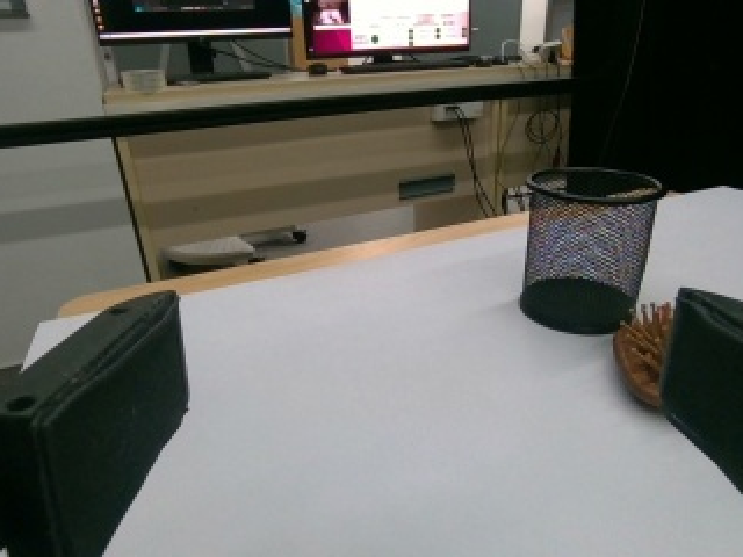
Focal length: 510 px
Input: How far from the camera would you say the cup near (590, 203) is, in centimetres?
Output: 30.9
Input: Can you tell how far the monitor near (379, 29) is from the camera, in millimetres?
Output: 1739
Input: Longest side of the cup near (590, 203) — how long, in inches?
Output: 4.9
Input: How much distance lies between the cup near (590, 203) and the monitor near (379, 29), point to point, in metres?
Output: 1.651
